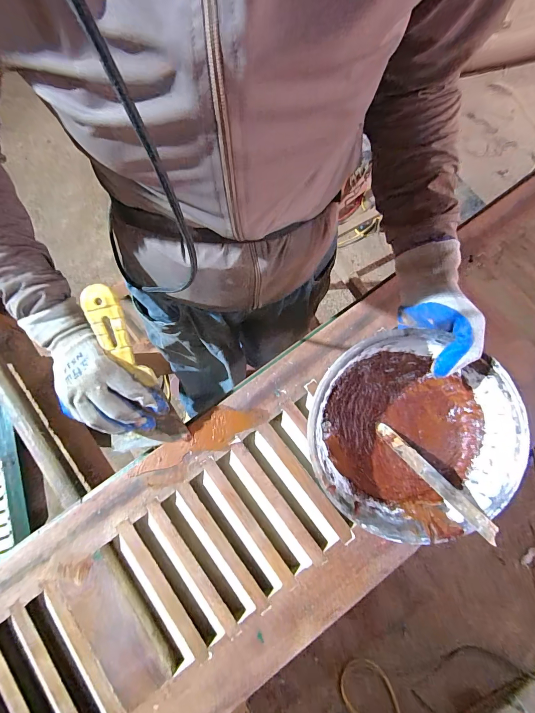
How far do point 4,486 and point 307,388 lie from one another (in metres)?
1.23

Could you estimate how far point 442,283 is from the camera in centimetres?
33.8

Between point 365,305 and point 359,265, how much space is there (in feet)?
3.47

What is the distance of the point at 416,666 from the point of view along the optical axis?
1057 millimetres

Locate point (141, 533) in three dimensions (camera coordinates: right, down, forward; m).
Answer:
(-0.151, 0.212, 0.392)

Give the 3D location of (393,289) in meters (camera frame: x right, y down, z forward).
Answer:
(0.167, -0.090, 0.444)

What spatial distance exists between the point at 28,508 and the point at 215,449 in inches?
43.20

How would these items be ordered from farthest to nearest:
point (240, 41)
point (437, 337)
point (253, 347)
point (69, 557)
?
point (253, 347) → point (69, 557) → point (437, 337) → point (240, 41)

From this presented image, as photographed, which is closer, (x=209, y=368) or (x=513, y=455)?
(x=513, y=455)

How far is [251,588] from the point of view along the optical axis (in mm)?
377

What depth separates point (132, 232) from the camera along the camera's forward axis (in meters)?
0.38

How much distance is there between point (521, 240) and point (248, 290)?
15.66 inches

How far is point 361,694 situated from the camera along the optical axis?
1.09 metres

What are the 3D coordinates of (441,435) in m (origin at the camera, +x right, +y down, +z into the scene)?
(0.203, 0.093, 0.393)

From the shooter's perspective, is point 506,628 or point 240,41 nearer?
point 240,41

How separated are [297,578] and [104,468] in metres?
0.46

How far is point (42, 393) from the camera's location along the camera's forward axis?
0.67 metres

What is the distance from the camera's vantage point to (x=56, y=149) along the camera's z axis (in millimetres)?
1401

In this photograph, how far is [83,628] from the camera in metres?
0.36

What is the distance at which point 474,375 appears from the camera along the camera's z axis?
36.3 centimetres

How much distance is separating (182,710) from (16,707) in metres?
0.18

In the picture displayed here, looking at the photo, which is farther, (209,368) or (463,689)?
(463,689)

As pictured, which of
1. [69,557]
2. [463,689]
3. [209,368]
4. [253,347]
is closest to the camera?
[69,557]
